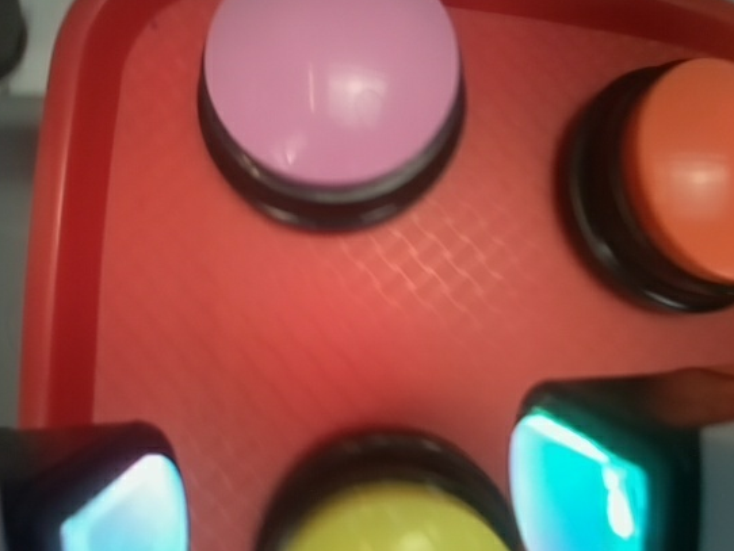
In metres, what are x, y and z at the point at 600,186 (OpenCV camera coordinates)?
(0.073, -0.028, 0.139)

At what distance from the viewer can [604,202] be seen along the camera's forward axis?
0.453ft

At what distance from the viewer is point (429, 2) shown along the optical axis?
0.123 m

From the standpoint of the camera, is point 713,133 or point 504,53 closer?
point 713,133

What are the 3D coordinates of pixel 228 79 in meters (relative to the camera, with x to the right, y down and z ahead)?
(-0.037, -0.053, 0.119)

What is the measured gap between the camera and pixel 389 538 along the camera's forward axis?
109mm

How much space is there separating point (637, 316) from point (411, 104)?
0.355 ft

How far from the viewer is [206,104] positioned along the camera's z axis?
0.127m

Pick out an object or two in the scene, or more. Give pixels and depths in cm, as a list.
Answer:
- pink button (331,69): 11.8 cm

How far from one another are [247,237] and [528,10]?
0.424 feet

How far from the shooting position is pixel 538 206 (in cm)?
15.6

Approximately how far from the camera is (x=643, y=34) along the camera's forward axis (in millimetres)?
162

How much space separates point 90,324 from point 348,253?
3.48 inches

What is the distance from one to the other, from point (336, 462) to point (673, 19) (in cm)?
19.5

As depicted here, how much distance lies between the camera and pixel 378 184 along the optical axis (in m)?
0.125

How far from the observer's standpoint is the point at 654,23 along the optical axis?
6.22 inches

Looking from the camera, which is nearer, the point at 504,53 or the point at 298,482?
the point at 298,482
